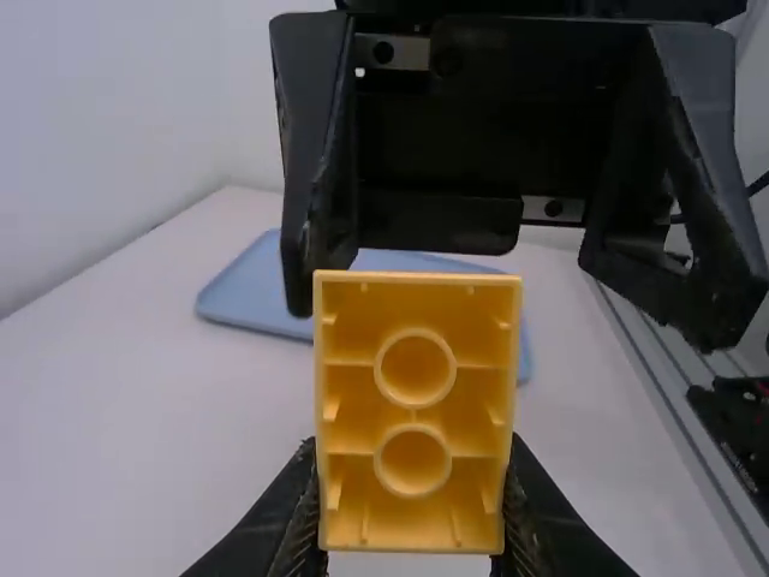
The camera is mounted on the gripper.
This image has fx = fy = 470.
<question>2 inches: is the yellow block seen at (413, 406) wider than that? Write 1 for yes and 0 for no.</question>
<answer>0</answer>
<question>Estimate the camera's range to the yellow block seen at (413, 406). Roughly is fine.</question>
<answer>Around 3 inches.</answer>
